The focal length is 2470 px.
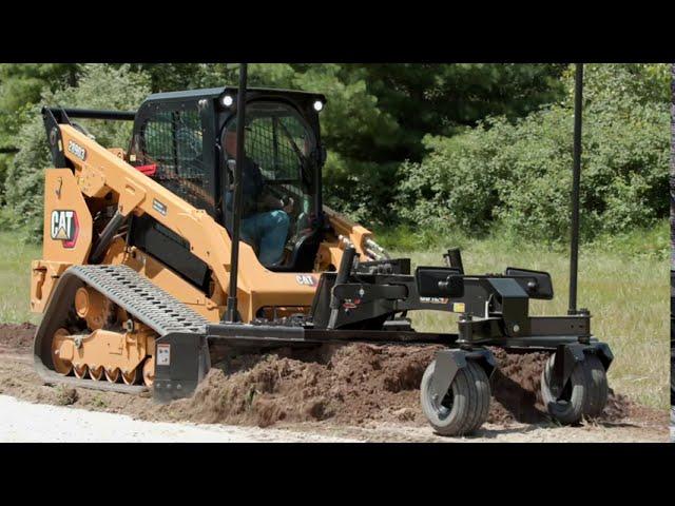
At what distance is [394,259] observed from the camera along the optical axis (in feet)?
64.2

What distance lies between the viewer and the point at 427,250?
4869 centimetres

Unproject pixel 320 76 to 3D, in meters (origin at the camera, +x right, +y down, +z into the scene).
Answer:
(-0.36, -3.65, 50.97)

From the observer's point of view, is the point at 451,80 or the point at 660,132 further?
the point at 451,80

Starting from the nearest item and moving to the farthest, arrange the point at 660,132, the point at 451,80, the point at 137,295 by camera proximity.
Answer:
the point at 137,295
the point at 660,132
the point at 451,80

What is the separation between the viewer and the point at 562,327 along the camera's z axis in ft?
59.1

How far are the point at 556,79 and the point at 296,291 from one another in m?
36.1

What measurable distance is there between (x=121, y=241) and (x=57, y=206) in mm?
1282

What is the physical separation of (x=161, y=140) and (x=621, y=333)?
7.37 m

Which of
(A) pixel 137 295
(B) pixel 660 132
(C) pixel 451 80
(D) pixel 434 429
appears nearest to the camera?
(D) pixel 434 429

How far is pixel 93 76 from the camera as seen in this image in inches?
2157

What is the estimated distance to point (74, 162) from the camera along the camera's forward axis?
24.1 metres

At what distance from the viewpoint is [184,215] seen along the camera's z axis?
69.6 feet

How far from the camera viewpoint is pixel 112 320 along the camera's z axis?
885 inches

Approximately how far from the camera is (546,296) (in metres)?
18.3

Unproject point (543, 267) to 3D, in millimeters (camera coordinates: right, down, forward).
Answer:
(3314, 229, 39656)

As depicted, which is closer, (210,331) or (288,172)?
(210,331)

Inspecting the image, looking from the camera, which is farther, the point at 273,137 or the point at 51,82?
the point at 51,82

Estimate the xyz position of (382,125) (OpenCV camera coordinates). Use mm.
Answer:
(949, -2690, 52219)

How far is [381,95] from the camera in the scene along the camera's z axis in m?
53.8

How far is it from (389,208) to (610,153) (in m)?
9.45

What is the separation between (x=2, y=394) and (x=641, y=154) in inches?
1020

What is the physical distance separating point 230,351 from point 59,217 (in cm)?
575
